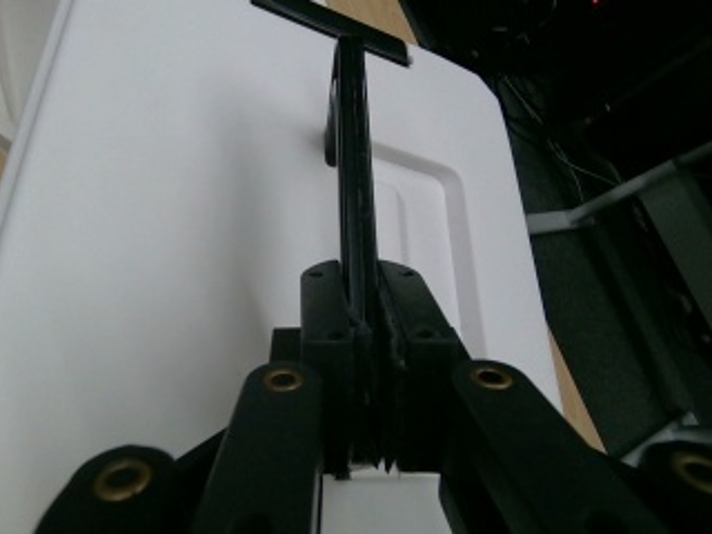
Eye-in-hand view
Query: What is the distance between the camera and point (635, 305) in feet? Reply in plain English.
Result: It's about 5.9 feet away.
Query: How far off is point (261, 410) from point (546, 65) in feet? Reply in plain English.
Result: Around 7.1 feet.
Query: Please tell me the depth of point (546, 65) as seen from the camera. Measure in feet. Reply in plain English.
Result: Somewhere near 6.4 feet.
Query: Tell me the distance from the viewpoint to point (499, 76). Measure in feet. Reply in plain English.
Result: Somewhere near 5.9 feet.
